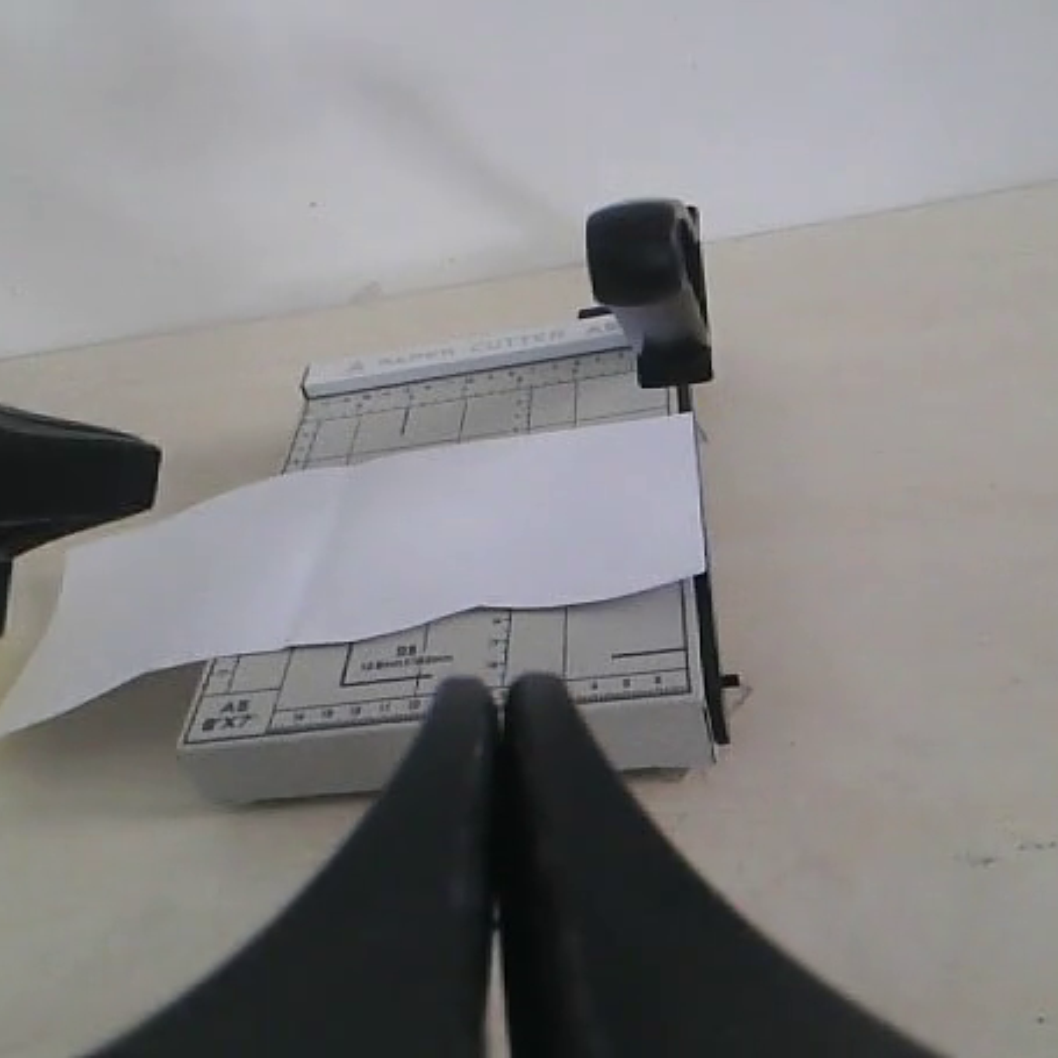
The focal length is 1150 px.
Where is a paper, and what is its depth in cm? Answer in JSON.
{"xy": [566, 517], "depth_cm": 43.0}
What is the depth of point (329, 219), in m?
0.672
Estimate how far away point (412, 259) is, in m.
0.683
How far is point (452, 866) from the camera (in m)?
0.081
